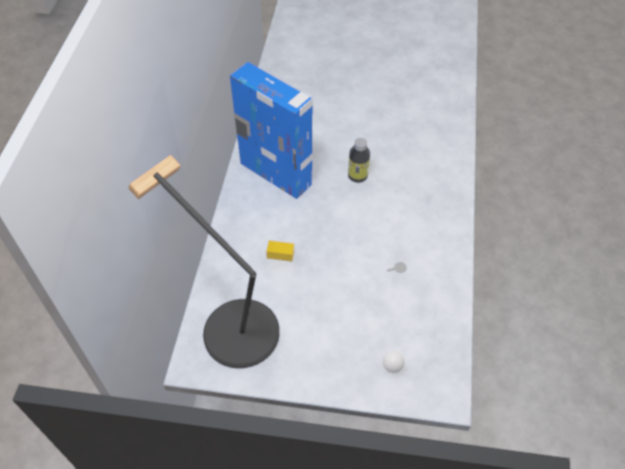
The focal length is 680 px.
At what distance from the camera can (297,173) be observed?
5.048ft

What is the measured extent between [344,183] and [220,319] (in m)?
0.466

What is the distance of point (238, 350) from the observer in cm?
136.7

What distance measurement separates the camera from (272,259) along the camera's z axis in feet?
4.967

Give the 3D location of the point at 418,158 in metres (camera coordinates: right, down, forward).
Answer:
(0.266, -0.190, 1.692)

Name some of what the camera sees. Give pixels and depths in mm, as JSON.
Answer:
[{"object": "ball", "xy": [393, 362], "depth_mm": 1326}, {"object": "block", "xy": [280, 250], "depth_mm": 1492}, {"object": "box", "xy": [273, 129], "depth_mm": 1473}, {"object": "bottle", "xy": [358, 161], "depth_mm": 1581}]

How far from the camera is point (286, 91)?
142.0 centimetres

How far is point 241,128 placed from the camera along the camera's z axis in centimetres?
155.9

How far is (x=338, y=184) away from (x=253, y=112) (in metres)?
0.286

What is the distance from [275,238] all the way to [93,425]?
78.5 centimetres

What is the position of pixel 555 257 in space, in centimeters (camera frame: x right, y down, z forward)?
(91.1, 8.6, 250.4)

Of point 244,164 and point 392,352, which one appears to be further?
point 244,164

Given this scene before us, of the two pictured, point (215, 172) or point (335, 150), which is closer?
point (335, 150)

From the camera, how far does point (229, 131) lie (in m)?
2.183

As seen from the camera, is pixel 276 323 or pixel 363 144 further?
pixel 363 144

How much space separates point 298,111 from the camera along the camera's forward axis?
1.390 m

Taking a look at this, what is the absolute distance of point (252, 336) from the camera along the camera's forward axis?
1385mm

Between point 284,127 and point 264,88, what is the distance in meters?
0.091
